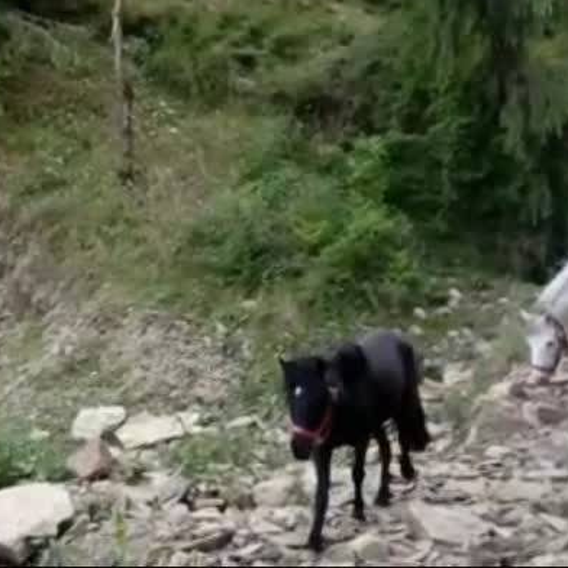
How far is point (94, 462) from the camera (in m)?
10.023
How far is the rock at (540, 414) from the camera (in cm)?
1037.5
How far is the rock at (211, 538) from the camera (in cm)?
800.0
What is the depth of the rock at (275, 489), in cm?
911.7
